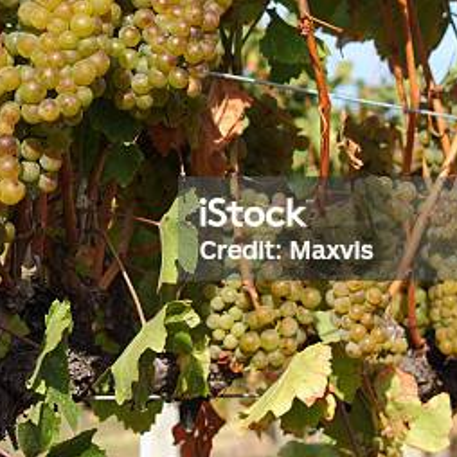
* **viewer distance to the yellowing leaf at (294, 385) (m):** 1.21
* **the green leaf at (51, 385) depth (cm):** 110
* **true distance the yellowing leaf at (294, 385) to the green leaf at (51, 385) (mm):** 185
